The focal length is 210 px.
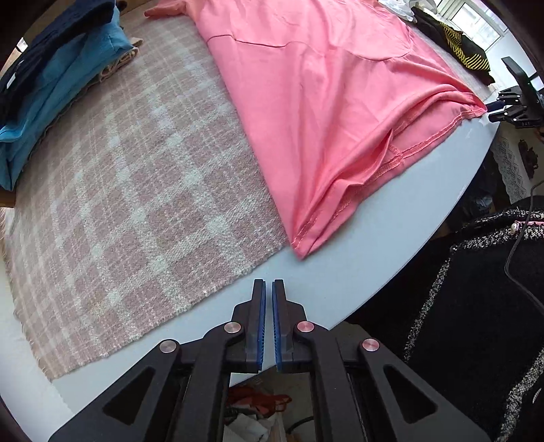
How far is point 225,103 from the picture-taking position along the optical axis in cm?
16.3

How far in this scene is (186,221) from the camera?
0.480 feet

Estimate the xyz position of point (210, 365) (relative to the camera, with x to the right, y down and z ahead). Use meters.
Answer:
(-0.018, 0.043, 0.054)

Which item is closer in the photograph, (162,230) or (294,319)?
(294,319)

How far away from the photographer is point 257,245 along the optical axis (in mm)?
147

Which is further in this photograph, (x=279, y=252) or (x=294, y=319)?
(x=279, y=252)

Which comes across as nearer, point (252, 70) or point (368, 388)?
point (368, 388)

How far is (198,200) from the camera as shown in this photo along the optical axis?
149 millimetres

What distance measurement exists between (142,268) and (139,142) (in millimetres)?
113

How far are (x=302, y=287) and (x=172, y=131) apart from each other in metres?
0.170

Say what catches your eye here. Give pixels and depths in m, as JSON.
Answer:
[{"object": "shirt", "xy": [323, 85], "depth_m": 0.145}]

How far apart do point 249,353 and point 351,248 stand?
112 millimetres

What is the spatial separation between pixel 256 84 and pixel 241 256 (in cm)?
14.5

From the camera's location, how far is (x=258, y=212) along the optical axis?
0.150m

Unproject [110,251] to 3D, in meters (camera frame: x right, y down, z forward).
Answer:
(-0.134, 0.017, 0.139)

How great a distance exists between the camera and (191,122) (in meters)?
0.159

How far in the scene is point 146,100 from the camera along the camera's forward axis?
159 millimetres

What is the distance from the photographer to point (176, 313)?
136mm
